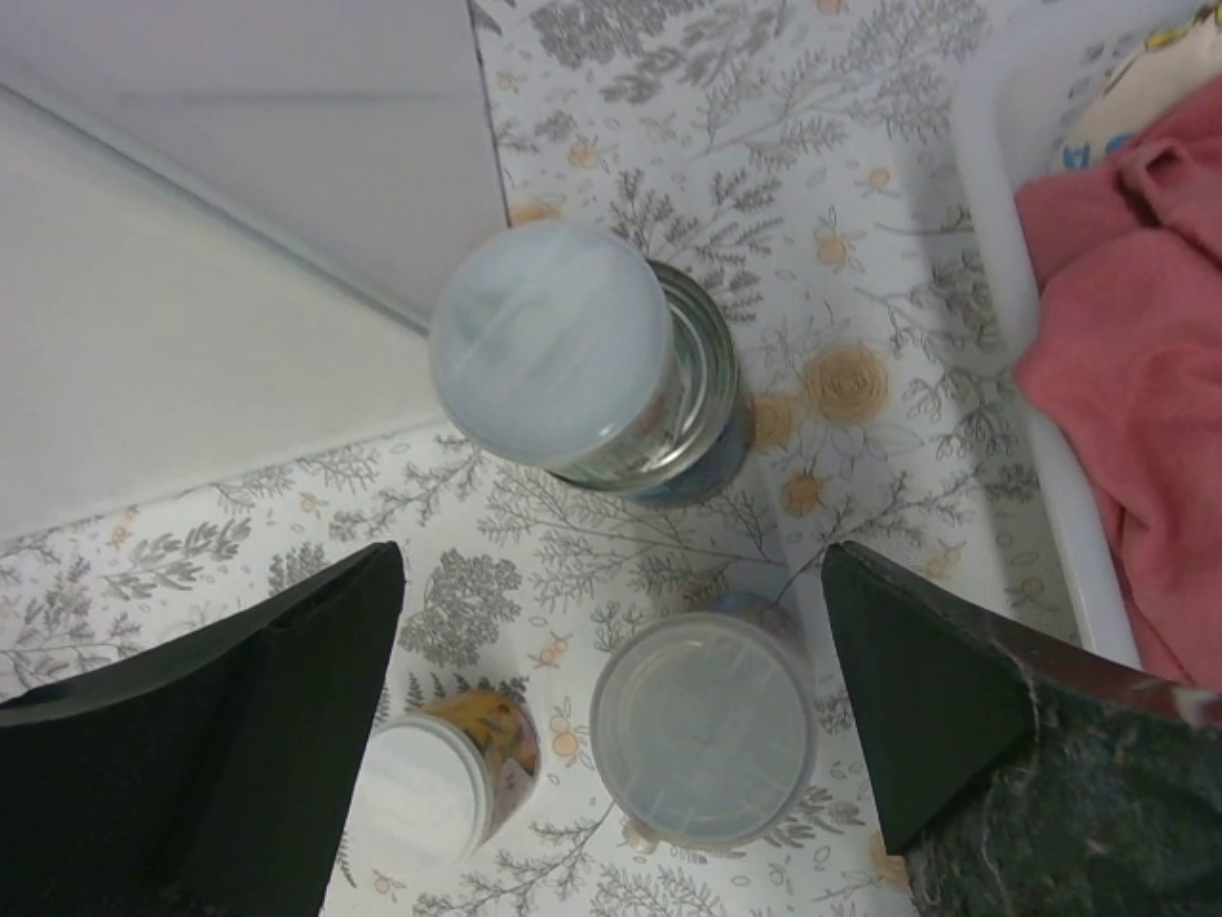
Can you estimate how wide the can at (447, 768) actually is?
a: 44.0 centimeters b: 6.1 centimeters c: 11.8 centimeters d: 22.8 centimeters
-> b
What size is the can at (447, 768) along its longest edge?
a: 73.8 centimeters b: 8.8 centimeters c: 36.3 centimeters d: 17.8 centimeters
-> b
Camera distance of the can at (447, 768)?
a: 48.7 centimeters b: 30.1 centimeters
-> b
